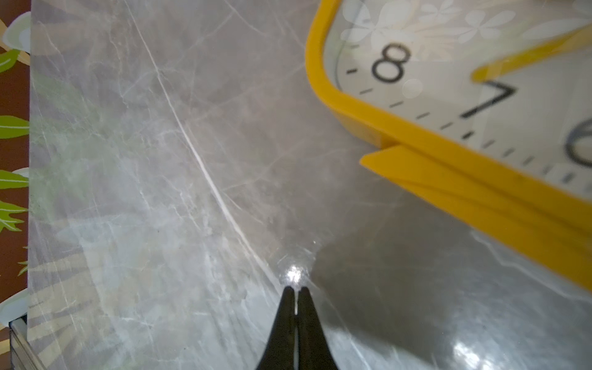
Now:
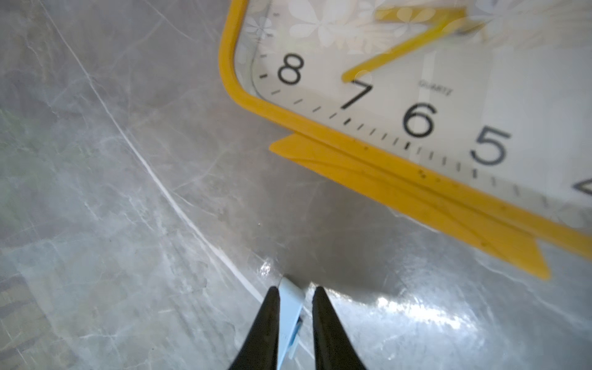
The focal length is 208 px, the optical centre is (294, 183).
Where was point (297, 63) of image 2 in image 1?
[401, 56]
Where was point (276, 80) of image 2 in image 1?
[369, 76]
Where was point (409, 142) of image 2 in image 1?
[572, 173]
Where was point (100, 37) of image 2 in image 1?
[172, 32]
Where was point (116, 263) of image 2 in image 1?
[161, 254]
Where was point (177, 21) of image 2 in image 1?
[247, 15]
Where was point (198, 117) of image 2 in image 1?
[258, 116]
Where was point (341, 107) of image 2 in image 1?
[461, 116]
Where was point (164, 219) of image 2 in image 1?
[211, 219]
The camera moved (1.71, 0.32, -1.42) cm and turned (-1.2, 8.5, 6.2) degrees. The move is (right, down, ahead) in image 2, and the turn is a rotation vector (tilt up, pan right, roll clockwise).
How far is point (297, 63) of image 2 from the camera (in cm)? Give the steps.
Same point in image 1: (401, 56)
Lens distortion: small, but non-square pixels can throw off triangulation
Estimated depth ≈ 7.8 cm
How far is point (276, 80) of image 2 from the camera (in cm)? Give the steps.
Same point in image 1: (369, 76)
Lens distortion: small, but non-square pixels can throw off triangulation
Estimated depth ≈ 8.1 cm
